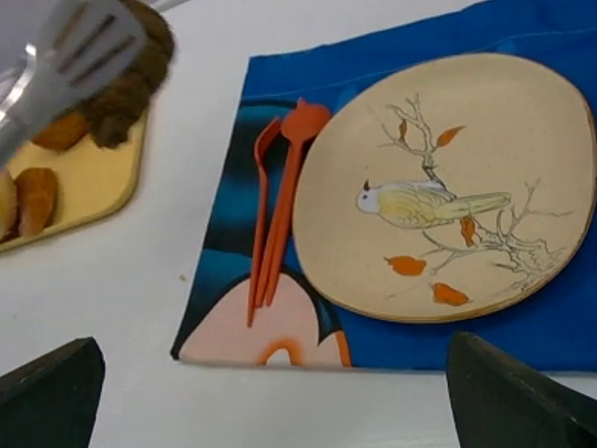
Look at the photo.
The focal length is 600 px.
**Question:** how far away is the point at (478,191) from the camera in this shot
**Answer:** about 388 millimeters

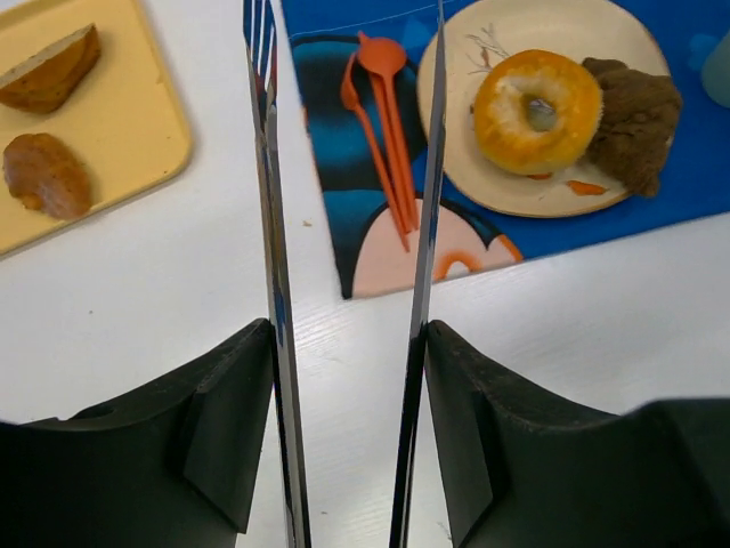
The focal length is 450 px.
**Question:** how far away is the point at (240,313) from the camera in this shot
**Answer:** about 363 millimeters

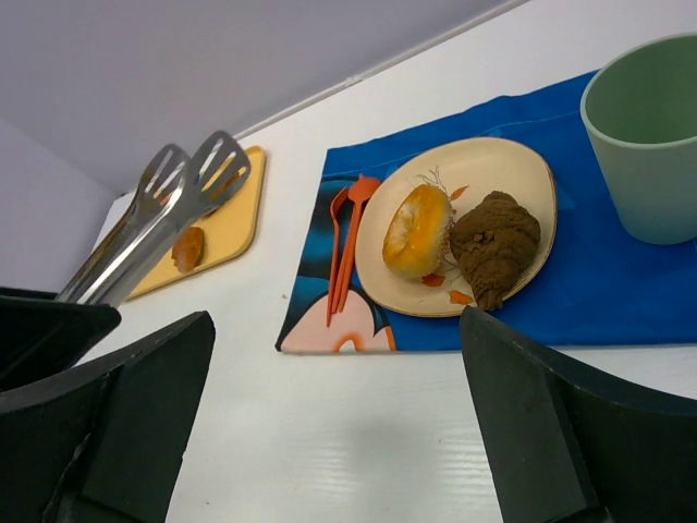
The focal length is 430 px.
**Question:** how far away is the point at (590,21) from the camera in this shot
**Answer:** about 473 millimeters

